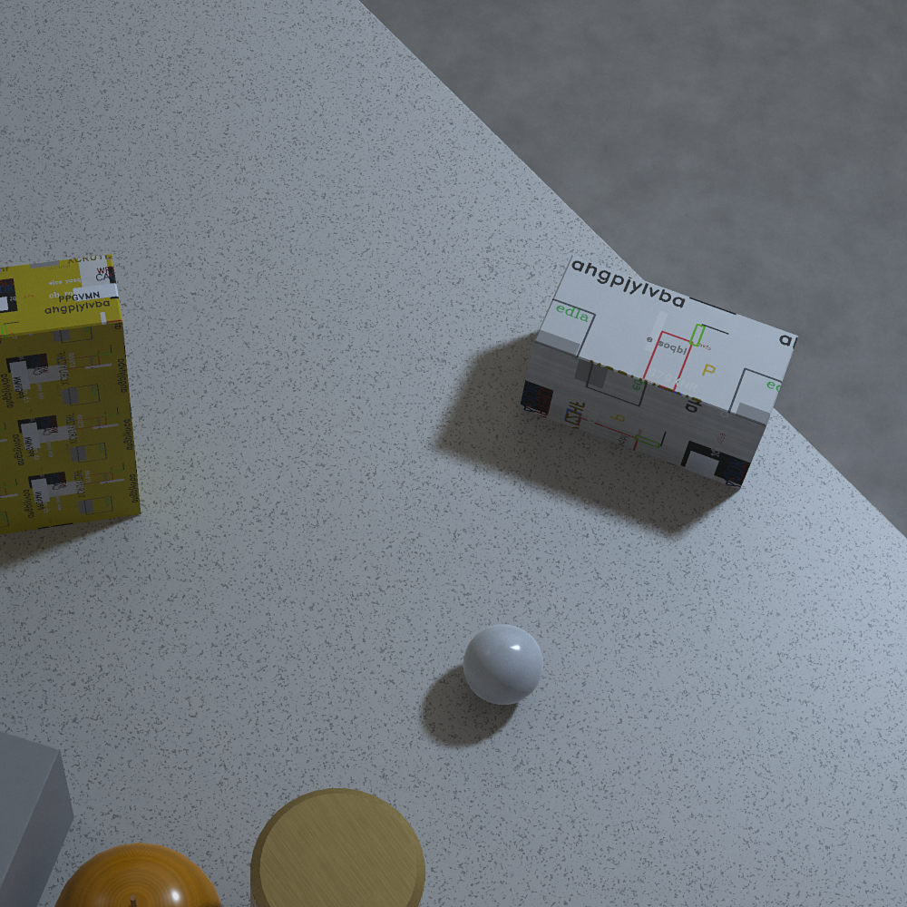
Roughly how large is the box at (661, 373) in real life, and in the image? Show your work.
Real size ≈ 12.6 cm
Edges: (540, 329), (770, 413)
Apparent size = √((770 - 540)² + (413 - 329)²) = 245 px
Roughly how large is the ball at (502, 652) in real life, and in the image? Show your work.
Real size ≈ 3.9 cm
Edges: (502, 624), (502, 704)
Apparent size = 704 - 624 = 80 px
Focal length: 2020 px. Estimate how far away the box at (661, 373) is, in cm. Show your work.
Distance from the camera = focal length · real size / apparent size = 2020 · 12.6 / 245 = 103.9 cm
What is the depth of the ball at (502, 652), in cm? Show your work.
Distance from the camera = focal length · real size / apparent size = 2020 · 3.9 / 80 = 98.5 cm
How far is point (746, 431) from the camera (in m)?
1.045
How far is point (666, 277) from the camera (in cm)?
230.7
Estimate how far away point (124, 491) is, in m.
1.029
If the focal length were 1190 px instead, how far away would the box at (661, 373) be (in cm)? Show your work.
Distance from the camera = focal length · real size / apparent size = 1190 · 12.6 / 245 = 61.2 cm
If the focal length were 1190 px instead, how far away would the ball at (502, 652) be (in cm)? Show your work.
Distance from the camera = focal length · real size / apparent size = 1190 · 3.9 / 80 = 58.0 cm
